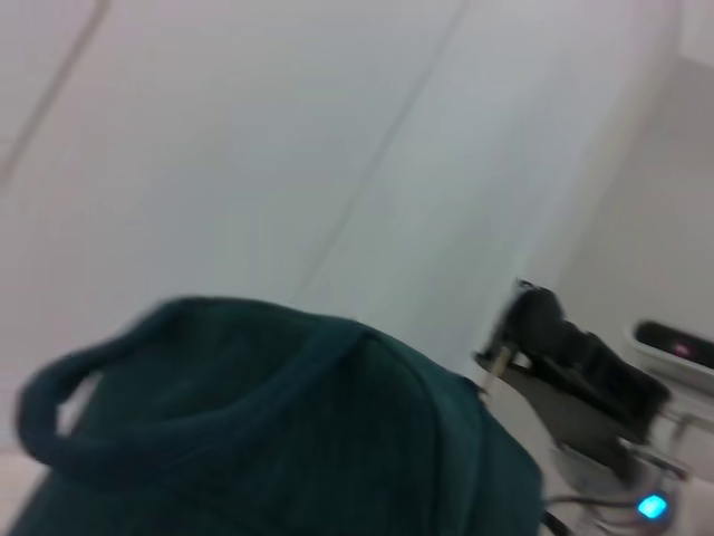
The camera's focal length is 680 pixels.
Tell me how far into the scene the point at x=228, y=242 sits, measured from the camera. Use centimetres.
Approximately 59.9 cm
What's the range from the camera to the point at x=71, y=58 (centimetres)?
Approximately 41.1 cm
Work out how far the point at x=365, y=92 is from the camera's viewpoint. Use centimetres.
Approximately 64.3 cm
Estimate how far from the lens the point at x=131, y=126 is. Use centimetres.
Approximately 46.6 cm
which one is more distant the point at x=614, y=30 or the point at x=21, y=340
The point at x=614, y=30
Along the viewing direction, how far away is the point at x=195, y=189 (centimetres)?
Approximately 54.0 cm
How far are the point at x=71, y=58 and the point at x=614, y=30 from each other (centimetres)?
Approximately 89.5 cm
